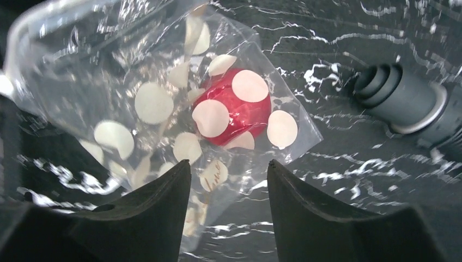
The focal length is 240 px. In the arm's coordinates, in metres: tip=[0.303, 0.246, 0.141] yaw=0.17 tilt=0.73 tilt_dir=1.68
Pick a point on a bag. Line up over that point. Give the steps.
Bag: at (113, 87)
Spot straight below the gripper: (226, 151)
Offset right in the image ≈ -0.092 m
Offset up in the image ≈ 0.050 m
Image right, in the arm's axes = (cos(yaw), sin(yaw)) = (cos(0.17), sin(0.17)) = (0.986, 0.169)
Image up, in the arm's axes = (-sin(yaw), cos(yaw)) = (-0.169, 0.986)
Move = offset right × image right + offset up × image up = -0.092 × (0.986, 0.169) + 0.050 × (-0.169, 0.986) = (-0.099, 0.034) m
Goal = tip + move = (0.303, 0.246) + (-0.099, 0.034) = (0.204, 0.280) m
Length of the move = √((-0.099)² + 0.034²) = 0.105 m
Lined up before the move (within 0.02 m)? 0.105 ≥ 0.02, so no
